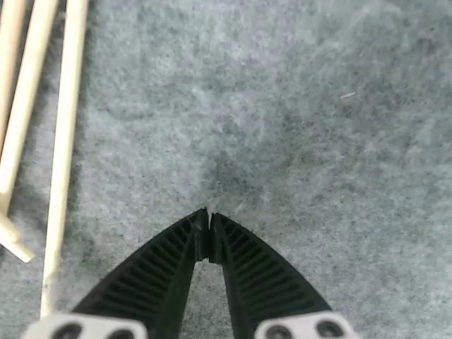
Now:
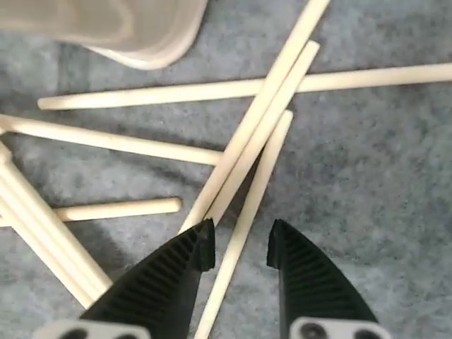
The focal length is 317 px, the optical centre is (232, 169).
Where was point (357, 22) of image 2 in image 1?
out of view
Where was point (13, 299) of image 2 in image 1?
out of view
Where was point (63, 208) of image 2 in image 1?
out of view
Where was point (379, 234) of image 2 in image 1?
[240, 51]
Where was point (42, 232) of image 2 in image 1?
out of view
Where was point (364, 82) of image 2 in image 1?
out of view
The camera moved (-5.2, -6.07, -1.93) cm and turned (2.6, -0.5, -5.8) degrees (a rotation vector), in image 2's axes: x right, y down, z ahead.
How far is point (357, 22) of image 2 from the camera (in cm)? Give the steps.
Same point in image 1: out of view, so can't triangulate
Depth by eye ≈ 10.6 cm
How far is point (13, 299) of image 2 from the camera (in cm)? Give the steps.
Same point in image 1: out of view, so can't triangulate
Depth by eye ≈ 14.3 cm
